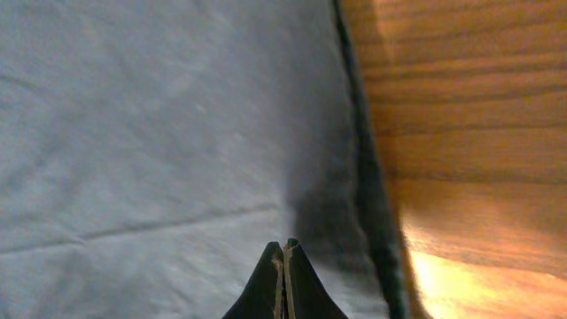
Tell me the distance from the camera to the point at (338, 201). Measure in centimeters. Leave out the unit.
11.4

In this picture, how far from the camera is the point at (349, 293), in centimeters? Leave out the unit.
11.9

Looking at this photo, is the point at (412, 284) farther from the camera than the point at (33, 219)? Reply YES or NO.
NO.

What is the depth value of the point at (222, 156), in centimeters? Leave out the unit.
12.9

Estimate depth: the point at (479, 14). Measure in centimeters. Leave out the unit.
9.0

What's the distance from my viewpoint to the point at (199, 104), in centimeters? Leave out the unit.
12.9

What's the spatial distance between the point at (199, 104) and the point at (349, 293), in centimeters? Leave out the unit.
10.4

